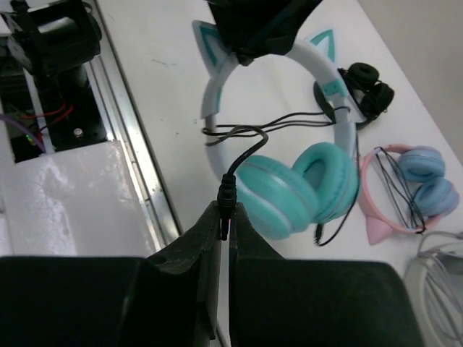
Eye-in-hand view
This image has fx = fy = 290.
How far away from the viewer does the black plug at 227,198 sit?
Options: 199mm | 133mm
133mm
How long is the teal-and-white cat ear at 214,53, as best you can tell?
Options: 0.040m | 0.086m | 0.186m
0.040m
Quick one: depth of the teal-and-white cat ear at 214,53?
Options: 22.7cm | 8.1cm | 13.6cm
22.7cm
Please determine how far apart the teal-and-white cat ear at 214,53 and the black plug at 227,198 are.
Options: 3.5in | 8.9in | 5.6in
5.6in
